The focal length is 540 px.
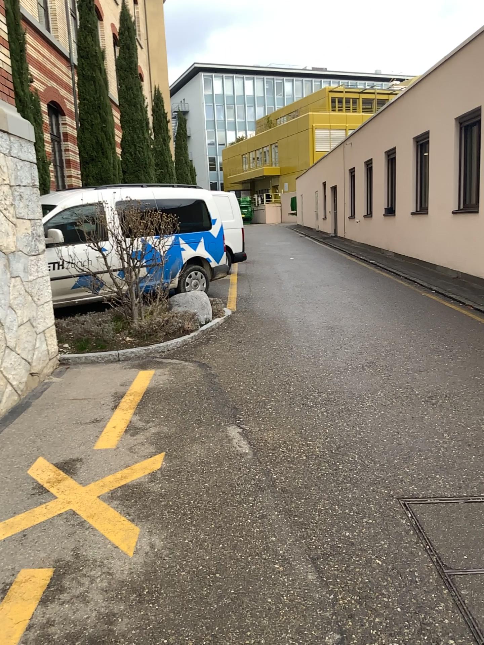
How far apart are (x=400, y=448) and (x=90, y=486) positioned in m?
1.89

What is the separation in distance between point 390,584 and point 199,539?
2.85 feet

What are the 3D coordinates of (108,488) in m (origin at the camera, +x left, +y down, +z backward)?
(0.71, 0.93, -2.87)

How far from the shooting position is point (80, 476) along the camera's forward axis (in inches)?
122

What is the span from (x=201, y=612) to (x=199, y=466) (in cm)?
119

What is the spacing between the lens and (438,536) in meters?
2.48

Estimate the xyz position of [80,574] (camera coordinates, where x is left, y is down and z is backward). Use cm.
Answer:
(68, 110, -228)

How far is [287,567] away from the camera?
2297 millimetres

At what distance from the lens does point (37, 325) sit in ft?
15.7

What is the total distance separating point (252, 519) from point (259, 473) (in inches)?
18.5

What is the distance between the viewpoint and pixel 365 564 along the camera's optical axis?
2307mm

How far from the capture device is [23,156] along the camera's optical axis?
4566 mm

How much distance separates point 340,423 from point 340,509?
1.09 meters

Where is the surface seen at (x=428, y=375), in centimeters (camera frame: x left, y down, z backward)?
(-168, 54, -481)

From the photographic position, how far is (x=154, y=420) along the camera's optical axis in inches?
153

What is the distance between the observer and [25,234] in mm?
4602

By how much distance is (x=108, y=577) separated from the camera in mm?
2260

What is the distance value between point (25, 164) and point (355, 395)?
340 centimetres
